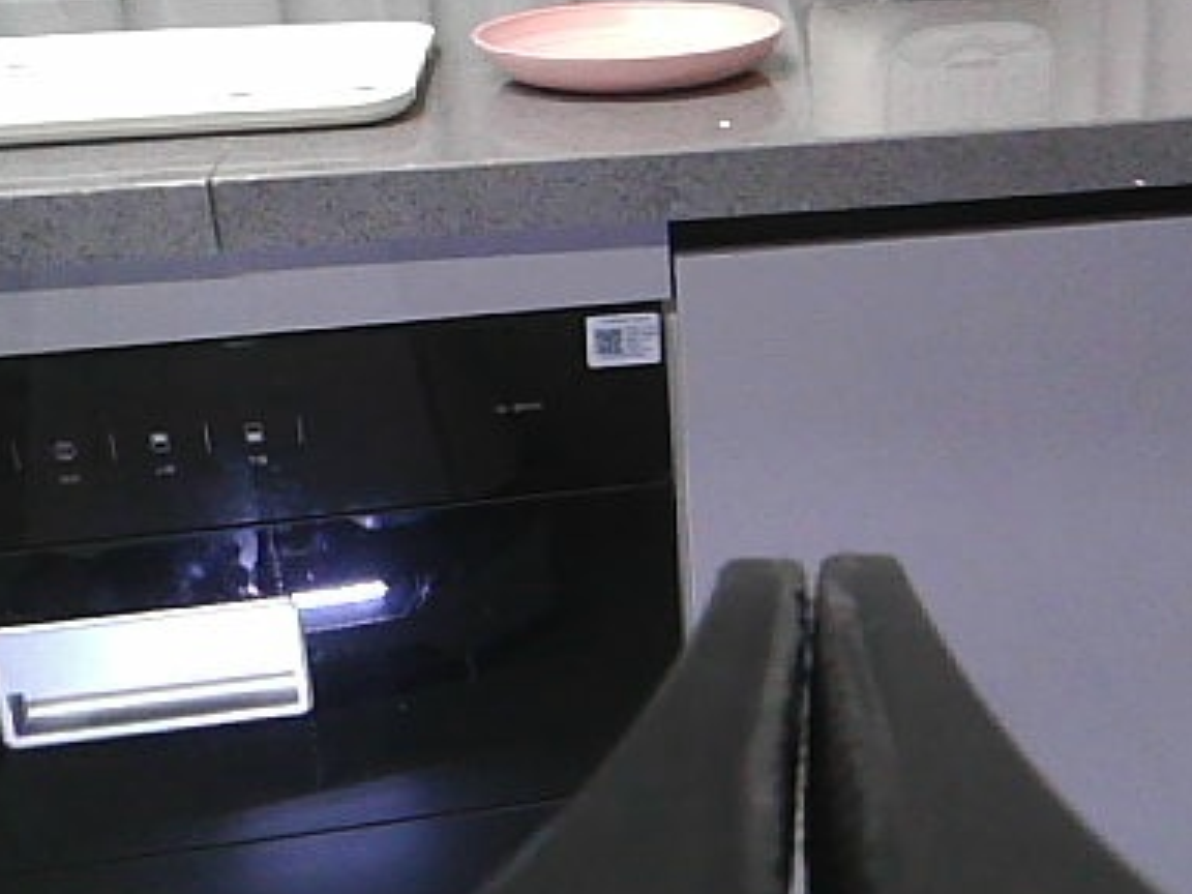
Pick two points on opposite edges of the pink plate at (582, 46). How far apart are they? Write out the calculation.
Real size ≈ 18.2 cm
Edge pixels: (479, 46), (774, 46)
Apparent size = 774 - 479 = 295 px
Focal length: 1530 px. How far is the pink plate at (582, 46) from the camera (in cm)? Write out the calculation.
Depth = focal length · real size / apparent size = 1530 · 18.2 / 295 = 94.4 cm
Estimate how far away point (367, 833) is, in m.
0.924
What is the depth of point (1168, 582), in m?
0.961
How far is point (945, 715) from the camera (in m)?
0.091
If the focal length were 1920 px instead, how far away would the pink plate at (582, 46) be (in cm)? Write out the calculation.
Depth = focal length · real size / apparent size = 1920 · 18.2 / 295 = 118.5 cm
